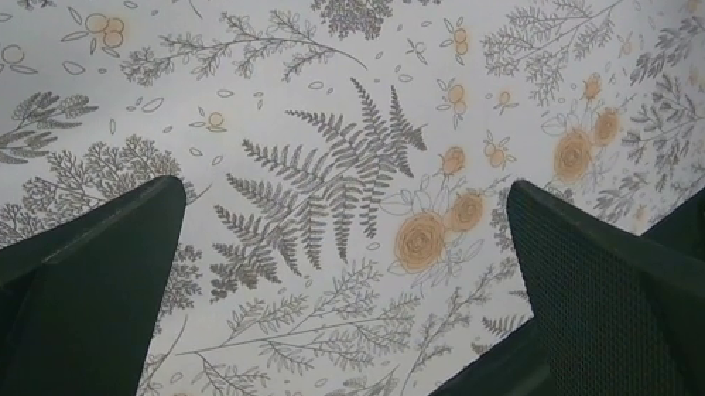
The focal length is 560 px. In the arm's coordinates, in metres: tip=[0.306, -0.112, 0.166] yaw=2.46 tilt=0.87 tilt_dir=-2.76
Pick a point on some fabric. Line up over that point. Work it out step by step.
Fabric: pixel (349, 4)
Going straight down, the gripper lands at: (195, 122)
Gap right in the picture: about 0.087 m
Gap up in the picture: about 0.061 m
Picture right, in the arm's axes = (cos(yaw), sin(yaw)) = (cos(2.46), sin(2.46)) = (-0.777, 0.630)
Picture up, in the arm's axes = (-sin(yaw), cos(yaw)) = (-0.630, -0.777)
Move = gap right * picture right + gap up * picture up = 0.087 * (-0.777, 0.630) + 0.061 * (-0.630, -0.777) = (-0.106, 0.007) m
Goal = tip + move = (0.306, -0.112) + (-0.106, 0.007) = (0.200, -0.105) m
Distance to move = sqrt((-0.106)^2 + 0.007^2) = 0.106 m
Lined up before the move (within 0.02 m)? 0.106 >= 0.02, so no
